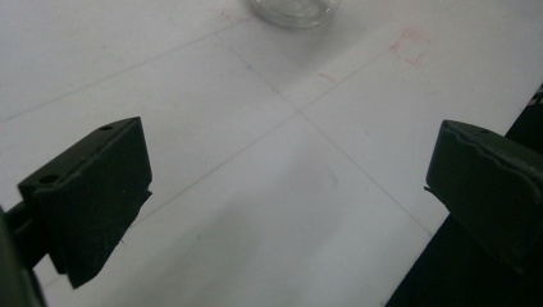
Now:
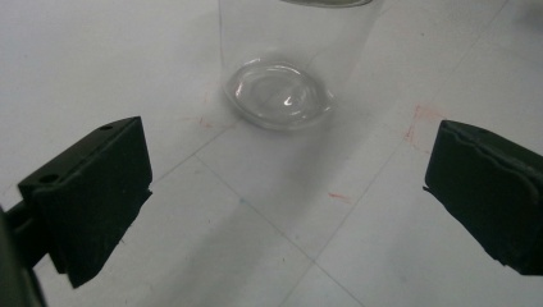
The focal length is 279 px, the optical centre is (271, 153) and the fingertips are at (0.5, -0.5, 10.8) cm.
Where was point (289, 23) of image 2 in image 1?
out of view
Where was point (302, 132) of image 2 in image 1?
[305, 30]
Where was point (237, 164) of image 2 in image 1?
[248, 44]
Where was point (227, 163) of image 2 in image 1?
[240, 42]
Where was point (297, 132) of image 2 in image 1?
[301, 29]
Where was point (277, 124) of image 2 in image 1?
[284, 22]
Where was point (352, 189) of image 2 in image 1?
[338, 73]
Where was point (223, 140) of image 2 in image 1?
[239, 28]
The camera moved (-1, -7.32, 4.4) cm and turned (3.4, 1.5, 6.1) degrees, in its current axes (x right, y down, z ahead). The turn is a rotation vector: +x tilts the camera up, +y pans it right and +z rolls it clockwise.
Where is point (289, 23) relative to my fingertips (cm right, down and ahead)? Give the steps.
Same point in image 1: out of view, so can't triangulate
Depth ≈ 19.9 cm
Right of the camera = (x − centre x) × depth ÷ focal length = (289 − 271) × 19.9 ÷ 279 = 1.3 cm
Down from the camera = (y − centre y) × depth ÷ focal length = (23 − 153) × 19.9 ÷ 279 = -9.3 cm
From the fingertips = (right, down, depth) − fingertips = (1.3, -9.3, 19.9) − (0.5, -0.5, 10.8) = (0.8, -8.8, 9.1) cm
Between the fingers? no
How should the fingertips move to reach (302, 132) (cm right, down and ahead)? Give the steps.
Same point in image 1: (305, 30)
Lens distortion: small
With the camera's turn undone = (305, 30) rotated by (-3.4, -1.5, -6.1) degrees = (285, 47)
Disparity in y = 47 − 132 = -85 px
Pixels from centre = 47 − 153 = -106 px
Depth = (focal length × move down − pixels from centre × move ahead) ÷ disparity = (279 × (-7.32) − (-106) × 4.4) ÷ (-85) = (-2042.28 − (-466.4)) ÷ (-85) = -1575.88 ÷ (-85) = 18.5 cm
Right of the camera = (x − centre x) × depth ÷ focal length = (302 − 271) × 18.5 ÷ 279 = 2.1 cm
Down from the camera = (y − centre y) × depth ÷ focal length = (132 − 153) × 18.5 ÷ 279 = -1.4 cm
From the fingertips = (right, down, depth) − fingertips = (2.1, -1.4, 18.5) − (0.5, -0.5, 10.8) = (1.6, -0.9, 7.7) cm
Between the fingers? no
